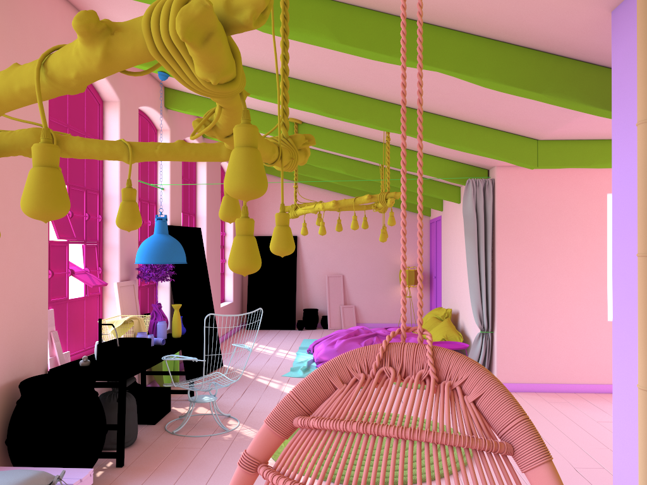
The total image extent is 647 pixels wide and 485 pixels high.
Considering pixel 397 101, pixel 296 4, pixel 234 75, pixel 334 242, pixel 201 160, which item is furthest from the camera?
pixel 334 242

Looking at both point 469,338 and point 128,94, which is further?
point 469,338

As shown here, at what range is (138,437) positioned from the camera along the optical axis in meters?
5.48

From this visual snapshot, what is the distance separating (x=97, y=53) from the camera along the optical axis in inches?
45.7

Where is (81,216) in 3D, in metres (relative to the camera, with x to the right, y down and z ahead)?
(-2.54, -0.34, 5.86)

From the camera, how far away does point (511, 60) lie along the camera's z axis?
361 cm

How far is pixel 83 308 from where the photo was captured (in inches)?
233

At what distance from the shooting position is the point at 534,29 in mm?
3351

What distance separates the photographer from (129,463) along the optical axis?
4809 millimetres

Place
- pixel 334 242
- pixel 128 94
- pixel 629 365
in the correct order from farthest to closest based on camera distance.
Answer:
pixel 334 242 > pixel 128 94 > pixel 629 365

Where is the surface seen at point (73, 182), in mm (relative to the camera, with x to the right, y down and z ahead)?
(-2547, -681, 5710)

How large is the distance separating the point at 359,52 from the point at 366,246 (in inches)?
385

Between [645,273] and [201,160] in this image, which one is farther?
[201,160]

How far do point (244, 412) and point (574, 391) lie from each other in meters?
4.21

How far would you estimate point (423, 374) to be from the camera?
1.21 meters

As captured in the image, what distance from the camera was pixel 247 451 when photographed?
1.21 meters

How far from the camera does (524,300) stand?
7258mm

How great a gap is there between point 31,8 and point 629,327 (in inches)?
193

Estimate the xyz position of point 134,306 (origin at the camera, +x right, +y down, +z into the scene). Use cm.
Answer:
(-219, 67, 652)

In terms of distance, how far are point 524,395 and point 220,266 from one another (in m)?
6.34

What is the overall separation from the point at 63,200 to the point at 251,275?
12.1m

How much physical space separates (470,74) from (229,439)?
12.9 feet
